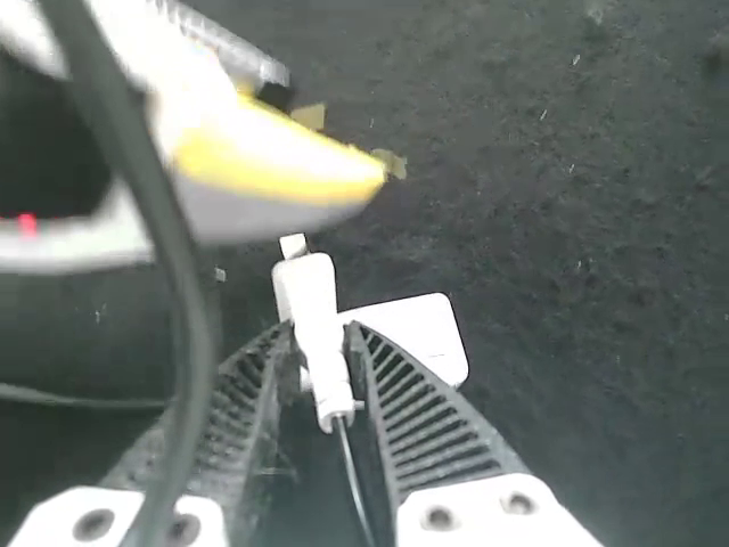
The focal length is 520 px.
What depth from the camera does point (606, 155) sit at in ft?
0.726

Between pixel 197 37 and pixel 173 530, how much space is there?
115 millimetres

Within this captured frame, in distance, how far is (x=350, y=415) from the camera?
118 millimetres

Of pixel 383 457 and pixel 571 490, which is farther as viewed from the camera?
pixel 571 490

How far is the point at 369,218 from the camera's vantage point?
0.208 meters

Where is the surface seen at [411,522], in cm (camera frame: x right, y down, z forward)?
(0.8, 3.6, 7.3)

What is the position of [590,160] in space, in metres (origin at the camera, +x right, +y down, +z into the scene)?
(0.099, -0.045, 0.220)

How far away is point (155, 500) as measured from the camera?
0.073m

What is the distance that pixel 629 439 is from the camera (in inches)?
7.04

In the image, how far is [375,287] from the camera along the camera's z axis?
0.198m

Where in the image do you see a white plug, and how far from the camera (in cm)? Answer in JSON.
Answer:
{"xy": [306, 292], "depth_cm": 13.0}

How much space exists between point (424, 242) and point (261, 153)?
11.1cm

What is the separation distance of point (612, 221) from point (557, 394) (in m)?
0.076

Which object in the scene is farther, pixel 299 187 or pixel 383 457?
pixel 299 187

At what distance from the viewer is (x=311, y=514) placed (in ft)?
0.549

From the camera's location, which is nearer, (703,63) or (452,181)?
(452,181)

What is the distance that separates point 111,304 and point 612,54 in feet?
0.799

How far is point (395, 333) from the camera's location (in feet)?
0.535
